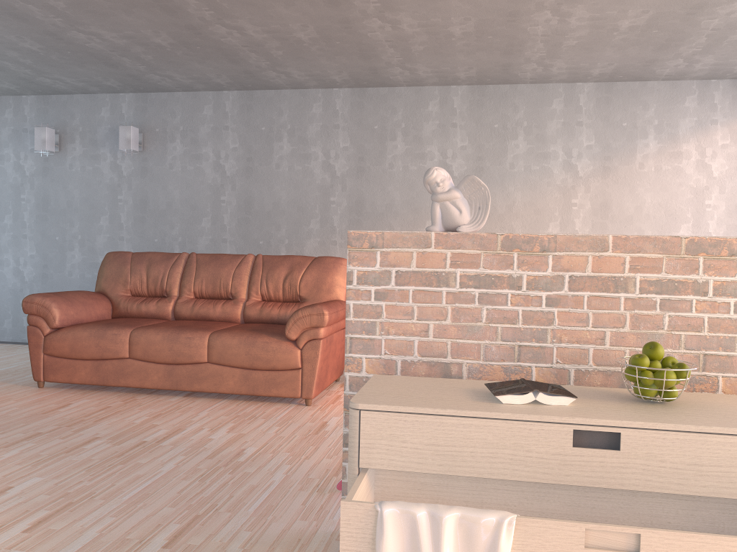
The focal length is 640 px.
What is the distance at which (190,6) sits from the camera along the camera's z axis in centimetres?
390

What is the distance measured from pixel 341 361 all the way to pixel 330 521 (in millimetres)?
2432

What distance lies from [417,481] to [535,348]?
0.56m

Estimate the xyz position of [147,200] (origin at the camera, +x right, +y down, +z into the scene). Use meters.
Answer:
(-2.11, -0.73, 6.10)

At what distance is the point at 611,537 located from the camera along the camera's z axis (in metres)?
1.29

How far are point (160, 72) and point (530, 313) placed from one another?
14.7 ft

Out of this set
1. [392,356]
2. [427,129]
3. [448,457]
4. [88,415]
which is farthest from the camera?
[427,129]

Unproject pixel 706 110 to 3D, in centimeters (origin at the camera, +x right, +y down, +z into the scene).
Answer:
(276, -135, 521)

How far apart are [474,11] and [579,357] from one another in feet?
8.80

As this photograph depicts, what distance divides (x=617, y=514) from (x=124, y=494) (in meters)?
1.87

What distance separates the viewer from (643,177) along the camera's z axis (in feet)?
17.4

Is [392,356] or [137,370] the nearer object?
[392,356]

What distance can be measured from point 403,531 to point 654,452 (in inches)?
23.9

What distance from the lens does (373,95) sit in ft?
18.6

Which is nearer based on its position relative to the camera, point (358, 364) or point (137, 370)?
point (358, 364)

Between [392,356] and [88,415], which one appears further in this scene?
[88,415]

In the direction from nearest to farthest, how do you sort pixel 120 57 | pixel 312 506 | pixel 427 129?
pixel 312 506, pixel 120 57, pixel 427 129

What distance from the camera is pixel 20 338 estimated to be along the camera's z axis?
20.9 ft

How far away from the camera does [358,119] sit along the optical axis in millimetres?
5717

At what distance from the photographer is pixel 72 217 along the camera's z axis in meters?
6.24

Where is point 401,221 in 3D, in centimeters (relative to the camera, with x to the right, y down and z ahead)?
(29, -49, 567)

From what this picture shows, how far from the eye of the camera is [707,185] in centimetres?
522

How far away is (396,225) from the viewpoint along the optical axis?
18.6 ft
